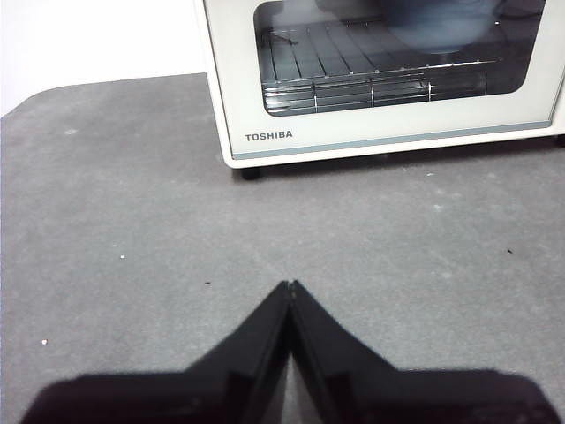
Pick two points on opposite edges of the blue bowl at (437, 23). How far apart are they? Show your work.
Real span ≈ 8.0 cm
Edges: (388, 26), (489, 26)
Span in pixels = 489 - 388 = 101 px
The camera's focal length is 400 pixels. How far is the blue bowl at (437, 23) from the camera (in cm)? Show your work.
Distance = focal length × real span / span in pixels = 400 × 8.0 / 101 = 31.7 cm
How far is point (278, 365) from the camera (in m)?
0.100
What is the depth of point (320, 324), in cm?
9.8
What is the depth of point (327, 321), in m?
0.101
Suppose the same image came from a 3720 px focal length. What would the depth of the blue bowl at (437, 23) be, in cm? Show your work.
Distance = focal length × real span / span in pixels = 3720 × 8.0 / 101 = 294.7 cm
